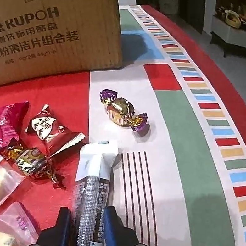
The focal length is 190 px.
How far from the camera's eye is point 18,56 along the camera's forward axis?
212mm

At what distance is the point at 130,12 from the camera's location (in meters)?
0.472

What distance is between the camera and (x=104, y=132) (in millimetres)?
173

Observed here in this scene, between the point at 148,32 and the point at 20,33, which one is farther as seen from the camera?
the point at 148,32

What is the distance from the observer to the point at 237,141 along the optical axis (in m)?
0.165

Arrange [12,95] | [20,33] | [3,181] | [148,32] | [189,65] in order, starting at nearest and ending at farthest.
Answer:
[3,181]
[20,33]
[12,95]
[189,65]
[148,32]

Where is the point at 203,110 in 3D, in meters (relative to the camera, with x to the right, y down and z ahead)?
(0.085, -0.016, 0.193)

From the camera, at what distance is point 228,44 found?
5.923ft

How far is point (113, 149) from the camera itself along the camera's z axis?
0.143m

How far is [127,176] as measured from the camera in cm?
14.2

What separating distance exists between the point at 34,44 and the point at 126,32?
19.9cm

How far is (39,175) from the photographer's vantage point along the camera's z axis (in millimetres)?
135

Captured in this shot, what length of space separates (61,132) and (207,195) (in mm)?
125

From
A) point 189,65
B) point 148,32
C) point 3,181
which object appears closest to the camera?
point 3,181

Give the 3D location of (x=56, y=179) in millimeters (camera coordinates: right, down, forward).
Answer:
(-49, 42, 135)

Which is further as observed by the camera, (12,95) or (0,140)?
(12,95)

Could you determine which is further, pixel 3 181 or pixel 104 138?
pixel 104 138

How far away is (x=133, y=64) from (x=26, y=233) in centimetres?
23.2

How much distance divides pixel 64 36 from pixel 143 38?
0.167 metres

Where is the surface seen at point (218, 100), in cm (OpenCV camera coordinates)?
(11.1, -3.0, 20.5)

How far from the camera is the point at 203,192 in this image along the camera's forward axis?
0.433 feet

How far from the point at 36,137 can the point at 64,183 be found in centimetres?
6.0

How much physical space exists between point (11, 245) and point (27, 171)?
0.189 feet
